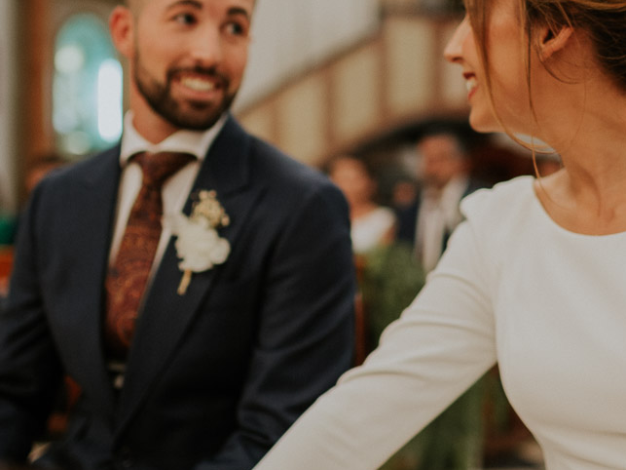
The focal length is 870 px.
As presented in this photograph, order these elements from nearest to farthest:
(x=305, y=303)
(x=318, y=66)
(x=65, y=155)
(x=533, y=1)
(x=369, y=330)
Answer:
(x=533, y=1) < (x=305, y=303) < (x=369, y=330) < (x=318, y=66) < (x=65, y=155)

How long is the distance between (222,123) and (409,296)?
1.98 m

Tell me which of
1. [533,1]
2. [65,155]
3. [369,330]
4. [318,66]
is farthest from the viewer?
[65,155]

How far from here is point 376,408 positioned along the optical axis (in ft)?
4.33

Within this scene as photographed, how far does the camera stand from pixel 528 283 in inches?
51.1

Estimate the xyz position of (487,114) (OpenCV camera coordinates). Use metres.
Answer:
(0.26, -0.18, 1.31)

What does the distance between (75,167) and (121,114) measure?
14.6 m

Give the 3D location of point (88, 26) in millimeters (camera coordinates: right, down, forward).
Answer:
(-3990, -3689, 15371)

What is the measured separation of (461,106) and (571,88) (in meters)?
9.06

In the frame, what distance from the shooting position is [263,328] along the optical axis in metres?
1.75

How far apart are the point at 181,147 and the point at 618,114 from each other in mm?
949

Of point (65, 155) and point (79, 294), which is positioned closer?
point (79, 294)

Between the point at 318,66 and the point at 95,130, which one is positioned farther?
the point at 95,130

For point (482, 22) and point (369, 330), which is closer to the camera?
point (482, 22)

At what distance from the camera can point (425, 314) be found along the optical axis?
138 centimetres

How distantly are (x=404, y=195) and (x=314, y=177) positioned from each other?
6527 mm

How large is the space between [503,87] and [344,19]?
374 inches

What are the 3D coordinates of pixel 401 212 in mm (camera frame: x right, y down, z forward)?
(682, -178, 6724)

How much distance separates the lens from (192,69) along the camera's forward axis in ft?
5.90

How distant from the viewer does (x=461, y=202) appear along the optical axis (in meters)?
1.51

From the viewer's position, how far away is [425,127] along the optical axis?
11016 millimetres

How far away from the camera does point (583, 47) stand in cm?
123

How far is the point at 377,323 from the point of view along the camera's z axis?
3866mm
